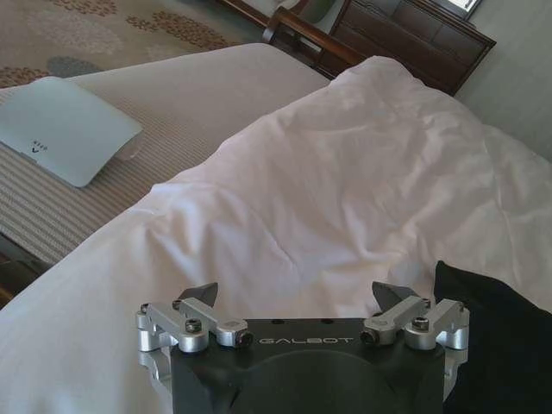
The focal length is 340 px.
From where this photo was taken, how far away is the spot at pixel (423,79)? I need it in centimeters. 267.5 cm.
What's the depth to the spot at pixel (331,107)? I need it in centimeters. 68.4 cm.
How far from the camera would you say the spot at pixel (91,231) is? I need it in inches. 18.9 in.
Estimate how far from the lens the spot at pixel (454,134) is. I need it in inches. 38.3 in.
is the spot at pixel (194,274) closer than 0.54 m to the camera Yes.
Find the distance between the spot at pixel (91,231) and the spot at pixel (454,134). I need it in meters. 0.952 m.
